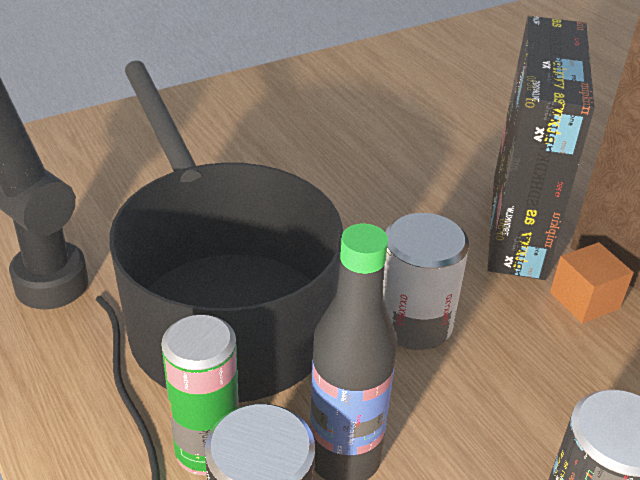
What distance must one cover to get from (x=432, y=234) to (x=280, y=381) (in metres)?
0.184

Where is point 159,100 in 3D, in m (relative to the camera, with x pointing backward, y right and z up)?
(-0.857, -0.162, 0.141)

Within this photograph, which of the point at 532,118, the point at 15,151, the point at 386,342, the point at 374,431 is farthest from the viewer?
the point at 532,118

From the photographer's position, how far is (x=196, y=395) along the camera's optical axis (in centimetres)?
60.8

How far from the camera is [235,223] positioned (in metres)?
0.850

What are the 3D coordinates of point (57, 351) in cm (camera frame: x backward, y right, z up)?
(-77.0, -23.8, -10.1)

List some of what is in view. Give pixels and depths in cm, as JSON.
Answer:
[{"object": "box", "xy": [540, 146], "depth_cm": 77.0}]

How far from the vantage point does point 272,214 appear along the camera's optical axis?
83.5 centimetres

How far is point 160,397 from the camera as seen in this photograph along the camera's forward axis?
0.734m

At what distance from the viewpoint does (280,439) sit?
0.572 metres

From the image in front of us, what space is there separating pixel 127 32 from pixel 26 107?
1.811 feet

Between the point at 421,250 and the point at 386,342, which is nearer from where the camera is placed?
the point at 386,342

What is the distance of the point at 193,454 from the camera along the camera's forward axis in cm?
65.5

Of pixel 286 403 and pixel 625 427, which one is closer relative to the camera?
pixel 625 427

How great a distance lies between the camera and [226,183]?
81.9 cm

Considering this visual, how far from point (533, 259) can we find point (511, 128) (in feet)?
0.437

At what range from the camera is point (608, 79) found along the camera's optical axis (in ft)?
3.923

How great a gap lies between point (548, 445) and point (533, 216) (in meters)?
0.224
